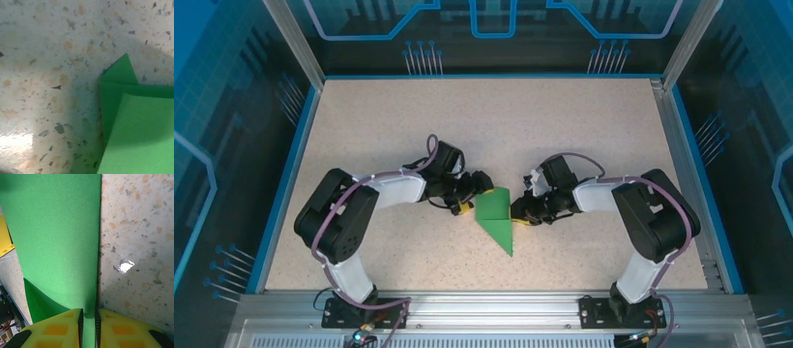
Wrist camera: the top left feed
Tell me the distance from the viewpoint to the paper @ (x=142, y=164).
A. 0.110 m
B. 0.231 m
A
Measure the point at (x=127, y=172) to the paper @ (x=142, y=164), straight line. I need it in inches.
0.3 in.
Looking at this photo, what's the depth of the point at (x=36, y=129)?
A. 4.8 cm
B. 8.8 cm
B
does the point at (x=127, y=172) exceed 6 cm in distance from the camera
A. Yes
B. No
A
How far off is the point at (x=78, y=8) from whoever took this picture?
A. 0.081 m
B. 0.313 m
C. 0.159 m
A
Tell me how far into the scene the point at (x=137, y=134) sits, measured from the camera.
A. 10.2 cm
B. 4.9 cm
A
